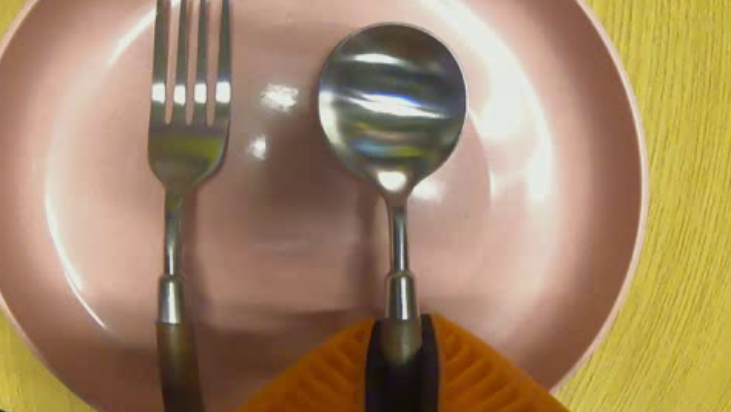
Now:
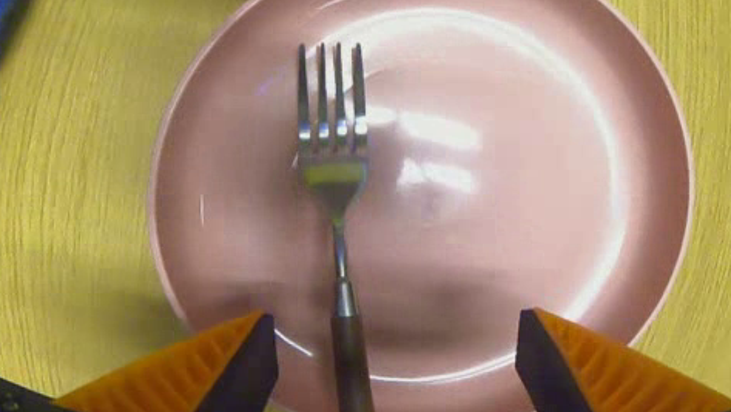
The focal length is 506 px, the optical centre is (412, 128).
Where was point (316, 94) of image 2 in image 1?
[176, 51]
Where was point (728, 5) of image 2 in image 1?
out of view
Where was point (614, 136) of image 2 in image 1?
[549, 126]
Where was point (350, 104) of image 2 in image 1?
[214, 65]
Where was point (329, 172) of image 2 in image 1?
[181, 143]
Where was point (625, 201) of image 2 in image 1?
[560, 209]
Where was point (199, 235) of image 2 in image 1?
[33, 211]
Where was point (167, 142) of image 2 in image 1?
out of view
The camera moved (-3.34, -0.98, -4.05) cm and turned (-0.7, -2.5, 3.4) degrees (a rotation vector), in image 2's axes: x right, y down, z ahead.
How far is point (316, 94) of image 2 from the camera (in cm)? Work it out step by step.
In image 1: (176, 51)
Lens distortion: too large to triangulate
Depth by eye ≈ 18.6 cm
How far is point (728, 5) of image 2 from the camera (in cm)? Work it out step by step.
In image 1: out of view, so can't triangulate
Depth by eye ≈ 24.6 cm
